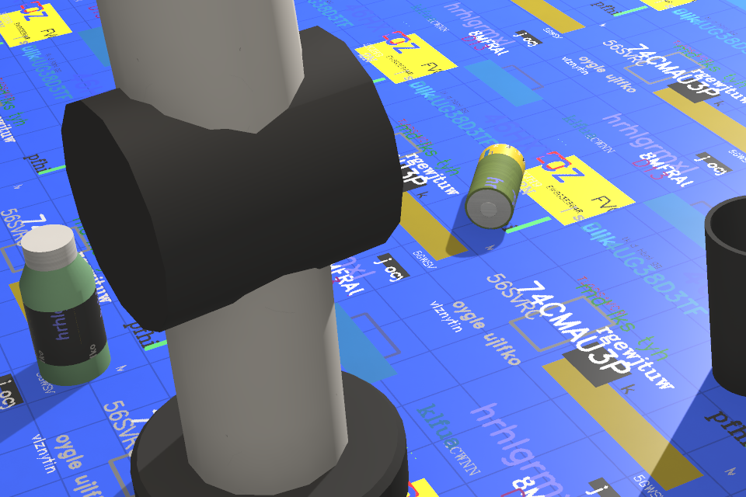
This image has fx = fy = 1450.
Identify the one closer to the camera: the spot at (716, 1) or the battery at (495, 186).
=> Going with the battery at (495, 186).
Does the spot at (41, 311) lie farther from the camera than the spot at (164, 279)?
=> Yes
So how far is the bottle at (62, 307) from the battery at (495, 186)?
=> About 29.9 centimeters apart.
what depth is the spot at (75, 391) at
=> 86.0 centimeters from the camera.
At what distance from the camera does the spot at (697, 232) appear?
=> About 96.0 centimeters from the camera.
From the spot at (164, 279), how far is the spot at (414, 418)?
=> 24.9 centimeters or so.
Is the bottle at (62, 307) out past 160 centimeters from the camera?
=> No
